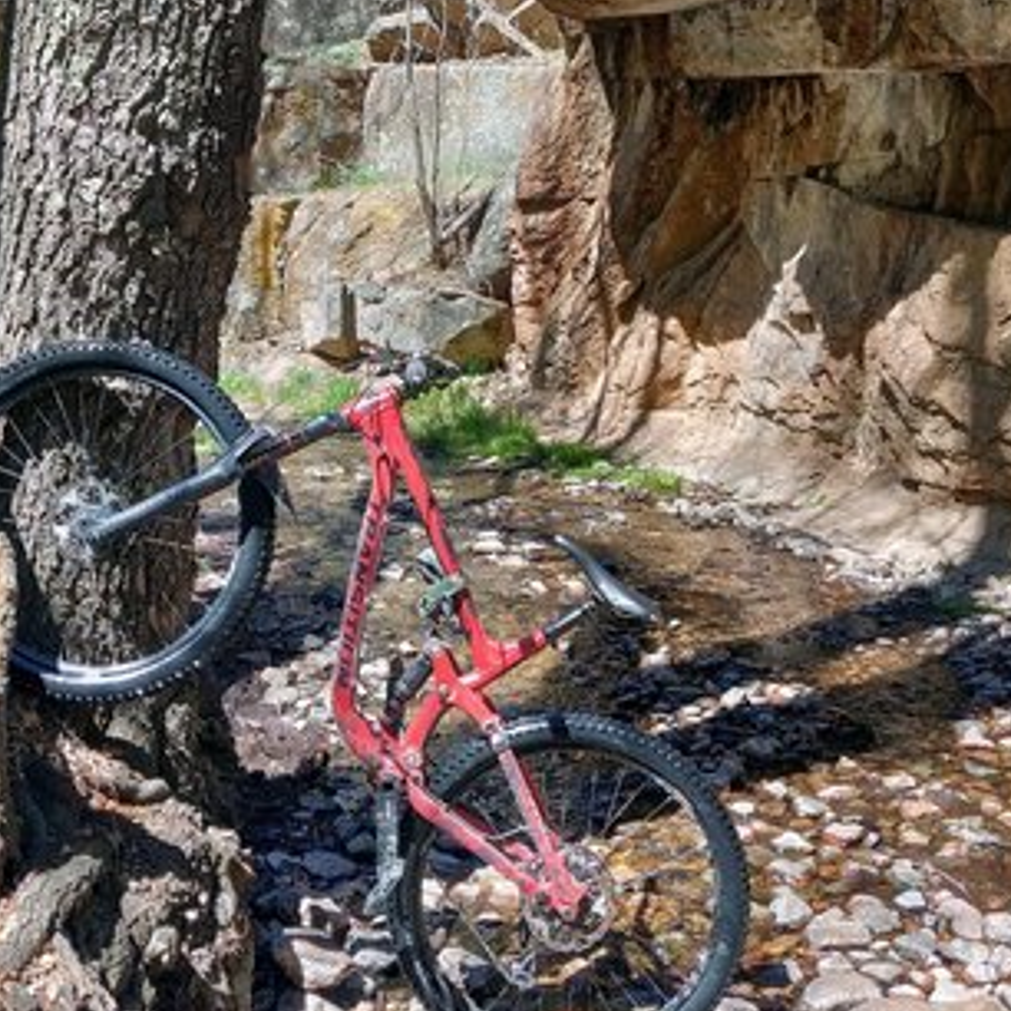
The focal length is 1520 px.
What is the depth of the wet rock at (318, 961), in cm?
325.8
